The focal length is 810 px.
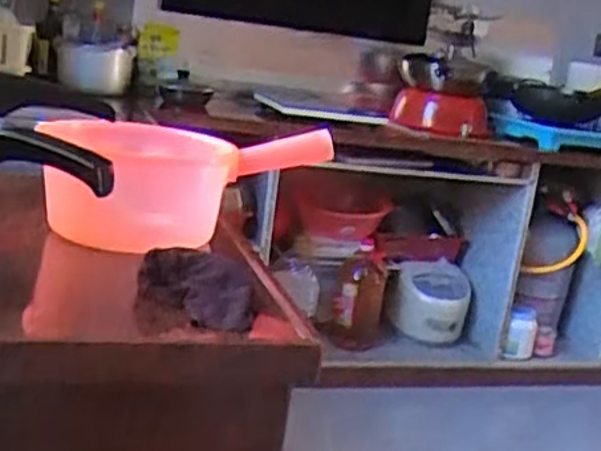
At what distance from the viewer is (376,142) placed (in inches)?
80.00

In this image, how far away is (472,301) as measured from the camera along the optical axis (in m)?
2.513

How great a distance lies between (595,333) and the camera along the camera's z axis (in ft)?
8.378

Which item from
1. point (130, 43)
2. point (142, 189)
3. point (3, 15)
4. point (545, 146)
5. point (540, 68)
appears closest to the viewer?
point (142, 189)

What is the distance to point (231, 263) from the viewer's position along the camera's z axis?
772 mm

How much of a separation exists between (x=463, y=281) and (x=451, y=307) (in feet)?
0.297

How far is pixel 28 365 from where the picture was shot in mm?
582

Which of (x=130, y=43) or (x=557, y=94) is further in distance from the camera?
(x=557, y=94)

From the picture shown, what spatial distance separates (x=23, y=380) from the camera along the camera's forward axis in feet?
1.914

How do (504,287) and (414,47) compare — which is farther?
(414,47)

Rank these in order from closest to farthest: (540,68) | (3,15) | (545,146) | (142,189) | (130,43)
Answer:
(142,189) < (3,15) < (130,43) < (545,146) < (540,68)

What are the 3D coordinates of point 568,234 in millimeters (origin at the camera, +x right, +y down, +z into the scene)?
(830, 27, 2463)

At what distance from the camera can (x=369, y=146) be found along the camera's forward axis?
203.1 cm

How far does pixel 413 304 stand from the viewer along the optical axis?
2.474 meters

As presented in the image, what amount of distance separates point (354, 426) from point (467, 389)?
463 mm

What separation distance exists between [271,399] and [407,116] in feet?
5.670

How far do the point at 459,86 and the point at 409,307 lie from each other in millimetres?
703

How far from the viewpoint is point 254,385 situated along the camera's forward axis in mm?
646

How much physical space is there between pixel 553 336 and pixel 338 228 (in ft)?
2.601

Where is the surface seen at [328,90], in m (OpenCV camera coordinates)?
(0.092, -0.441, 2.640)

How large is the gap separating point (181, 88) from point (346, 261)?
0.693 m

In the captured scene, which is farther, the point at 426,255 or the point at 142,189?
the point at 426,255

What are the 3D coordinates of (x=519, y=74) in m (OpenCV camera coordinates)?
(0.736, -0.507, 2.680)
